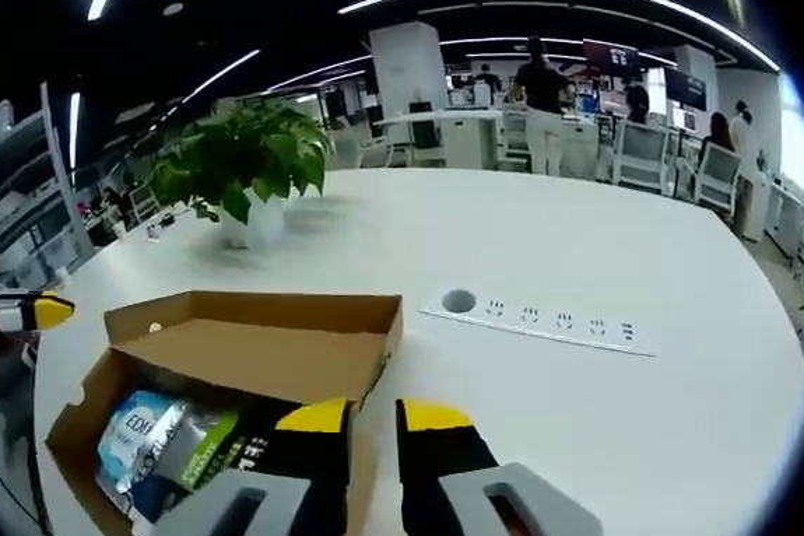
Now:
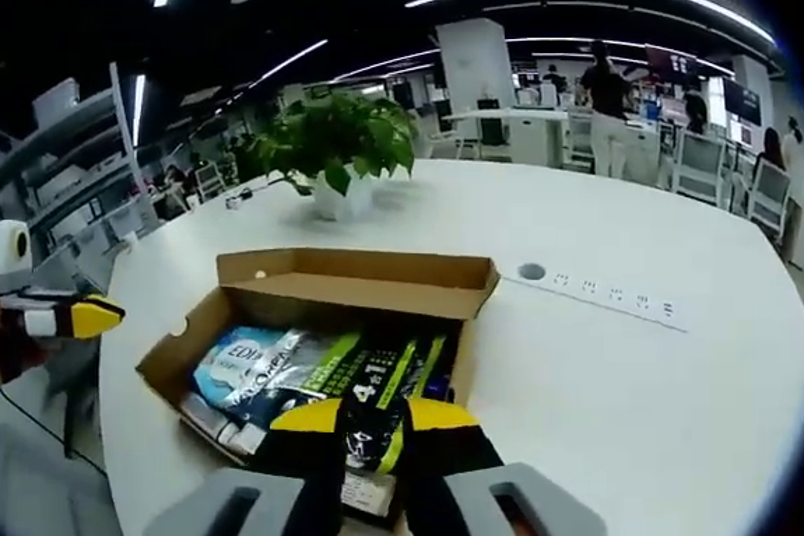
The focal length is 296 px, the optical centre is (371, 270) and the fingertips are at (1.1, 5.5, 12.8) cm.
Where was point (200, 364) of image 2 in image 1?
[103, 435]
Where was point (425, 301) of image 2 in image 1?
[325, 354]
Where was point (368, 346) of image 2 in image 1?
[246, 431]
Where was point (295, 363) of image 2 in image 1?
[178, 444]
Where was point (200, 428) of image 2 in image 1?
[114, 504]
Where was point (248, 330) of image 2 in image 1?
[145, 395]
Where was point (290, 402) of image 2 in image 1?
[170, 495]
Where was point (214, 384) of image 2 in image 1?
[113, 461]
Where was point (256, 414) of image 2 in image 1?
[143, 506]
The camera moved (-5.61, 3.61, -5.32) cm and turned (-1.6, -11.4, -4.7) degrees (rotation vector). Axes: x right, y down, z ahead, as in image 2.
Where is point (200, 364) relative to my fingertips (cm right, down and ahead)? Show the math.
In image 1: (103, 435)
Lens distortion: too large to triangulate
Depth ≈ 27.7 cm
Right of the camera ≈ -19.0 cm
Down from the camera ≈ 10.4 cm
Offset = (right, down, depth) - fingertips = (-19.0, 10.4, 27.7) - (1.1, 5.5, 12.8) = (-20.1, 4.9, 14.9) cm
Would the fingertips close on that exact spot? no
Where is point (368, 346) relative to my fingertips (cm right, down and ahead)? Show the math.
In image 1: (246, 431)
Lens distortion: too large to triangulate
Depth ≈ 23.5 cm
Right of the camera ≈ -0.3 cm
Down from the camera ≈ 6.2 cm
Offset = (right, down, depth) - fingertips = (-0.3, 6.2, 23.5) - (1.1, 5.5, 12.8) = (-1.4, 0.7, 10.7) cm
Would the fingertips close on that exact spot? no
